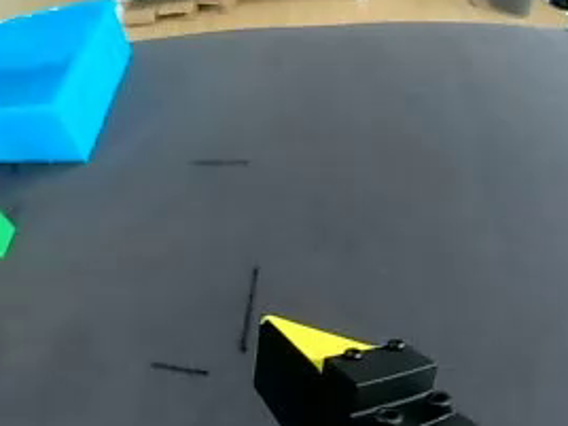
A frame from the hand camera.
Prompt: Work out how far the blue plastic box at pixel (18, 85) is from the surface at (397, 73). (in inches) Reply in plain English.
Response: Around 16.5 in.

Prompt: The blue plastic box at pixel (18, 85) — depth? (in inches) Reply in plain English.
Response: About 17.4 in.

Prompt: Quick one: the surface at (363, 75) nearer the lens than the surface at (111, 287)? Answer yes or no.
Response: no

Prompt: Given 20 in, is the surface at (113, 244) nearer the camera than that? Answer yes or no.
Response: yes

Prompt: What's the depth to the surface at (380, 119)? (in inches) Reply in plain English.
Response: Estimated at 14.3 in.

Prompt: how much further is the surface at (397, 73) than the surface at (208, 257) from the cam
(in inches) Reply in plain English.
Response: Roughly 3.5 in.

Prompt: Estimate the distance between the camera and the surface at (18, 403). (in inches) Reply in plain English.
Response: I'd say 9.6 in.

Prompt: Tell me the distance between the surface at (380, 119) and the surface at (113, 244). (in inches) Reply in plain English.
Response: Close to 9.2 in.

